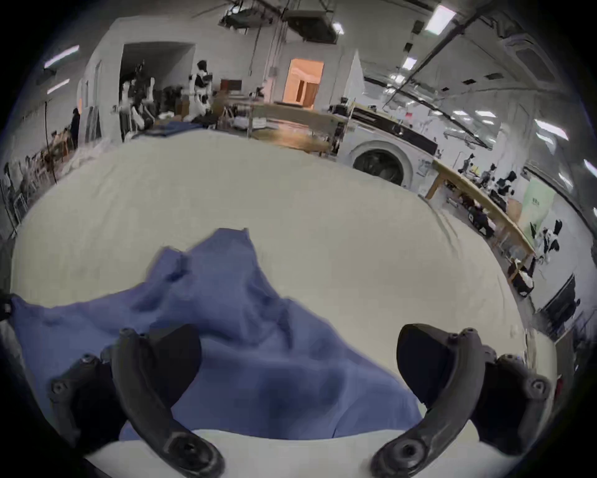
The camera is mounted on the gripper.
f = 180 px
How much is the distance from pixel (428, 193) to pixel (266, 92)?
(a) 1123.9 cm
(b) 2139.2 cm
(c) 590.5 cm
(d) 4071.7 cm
c
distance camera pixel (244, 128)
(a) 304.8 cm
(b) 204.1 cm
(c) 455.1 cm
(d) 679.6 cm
a
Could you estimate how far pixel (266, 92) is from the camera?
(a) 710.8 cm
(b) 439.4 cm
b
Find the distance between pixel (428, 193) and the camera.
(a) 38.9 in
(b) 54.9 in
a
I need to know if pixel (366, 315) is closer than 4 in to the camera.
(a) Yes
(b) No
b
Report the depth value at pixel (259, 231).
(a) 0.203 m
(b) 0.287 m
b
